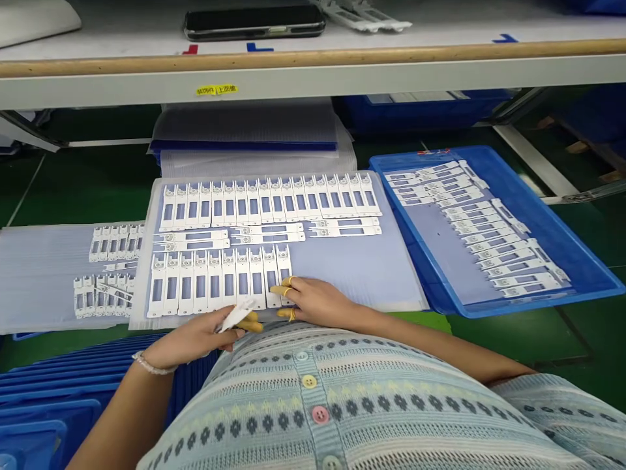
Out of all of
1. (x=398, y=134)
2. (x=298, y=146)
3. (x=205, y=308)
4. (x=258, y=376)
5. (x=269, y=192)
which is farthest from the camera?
(x=398, y=134)

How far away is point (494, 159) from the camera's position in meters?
0.69

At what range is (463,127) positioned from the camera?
1000mm

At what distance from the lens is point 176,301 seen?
0.32m

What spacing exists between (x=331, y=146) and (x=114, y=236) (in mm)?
722

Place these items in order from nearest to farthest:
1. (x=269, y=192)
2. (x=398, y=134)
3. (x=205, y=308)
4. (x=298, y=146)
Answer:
(x=205, y=308)
(x=269, y=192)
(x=298, y=146)
(x=398, y=134)

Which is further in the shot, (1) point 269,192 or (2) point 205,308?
(1) point 269,192

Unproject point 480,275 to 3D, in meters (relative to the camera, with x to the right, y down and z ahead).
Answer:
(0.401, 0.132, 0.598)

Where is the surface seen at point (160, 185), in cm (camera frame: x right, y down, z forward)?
(-33.7, -14.6, 39.4)

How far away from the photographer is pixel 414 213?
648 mm

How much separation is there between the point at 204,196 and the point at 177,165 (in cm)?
17.8

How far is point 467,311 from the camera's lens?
1.550 ft

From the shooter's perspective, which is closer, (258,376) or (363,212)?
(258,376)

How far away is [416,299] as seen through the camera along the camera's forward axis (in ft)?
1.36

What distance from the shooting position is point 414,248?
542 millimetres

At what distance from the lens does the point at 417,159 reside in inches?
27.57

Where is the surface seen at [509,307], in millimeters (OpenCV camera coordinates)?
(393, 199, 510)

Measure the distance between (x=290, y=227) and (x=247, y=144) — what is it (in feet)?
1.15

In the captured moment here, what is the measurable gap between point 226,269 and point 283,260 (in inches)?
4.19

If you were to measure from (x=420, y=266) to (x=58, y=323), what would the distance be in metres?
0.94

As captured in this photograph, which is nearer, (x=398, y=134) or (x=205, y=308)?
(x=205, y=308)

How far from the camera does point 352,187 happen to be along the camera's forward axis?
479mm

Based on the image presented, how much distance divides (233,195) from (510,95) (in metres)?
1.17
